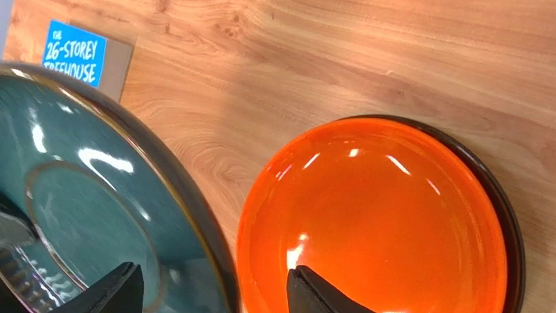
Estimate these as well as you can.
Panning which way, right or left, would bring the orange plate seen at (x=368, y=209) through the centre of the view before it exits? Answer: Right
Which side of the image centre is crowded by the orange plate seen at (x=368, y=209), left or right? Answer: Right
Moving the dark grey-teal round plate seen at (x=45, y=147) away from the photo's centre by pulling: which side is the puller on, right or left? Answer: Left
